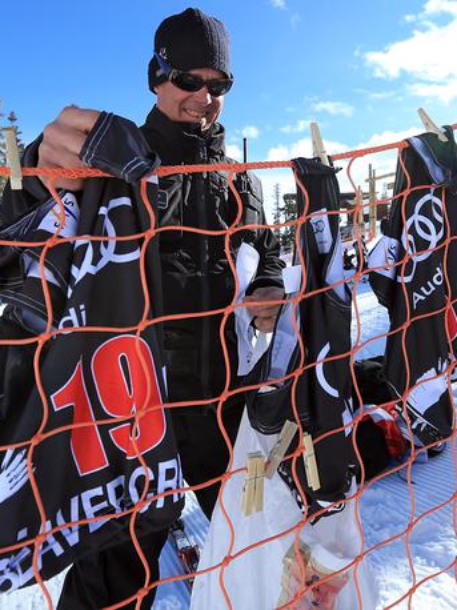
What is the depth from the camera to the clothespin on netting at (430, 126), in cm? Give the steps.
Edges: (416, 110), (447, 140)
Physical size across the view: about 12.8 cm
Size in the image = sqrt((447 - 416)^2 + (140 - 110)^2) = 43 px
Focal length: about 460 px
Depth = focal length * physical size / size in the image = 460 * 12.8 / 43 = 136.9 cm
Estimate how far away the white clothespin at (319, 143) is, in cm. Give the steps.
Edges: (312, 121), (327, 165)
Physical size across the view: about 13.0 cm
Size in the image = sqrt((327 - 312)^2 + (165 - 121)^2) = 46 px
Depth = focal length * physical size / size in the image = 460 * 13.0 / 46 = 130.0 cm
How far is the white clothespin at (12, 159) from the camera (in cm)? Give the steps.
Edges: (10, 127), (16, 190)
Physical size across the view: about 12.7 cm
Size in the image = sqrt((16 - 10)^2 + (190 - 127)^2) = 63 px
Depth = focal length * physical size / size in the image = 460 * 12.7 / 63 = 92.7 cm
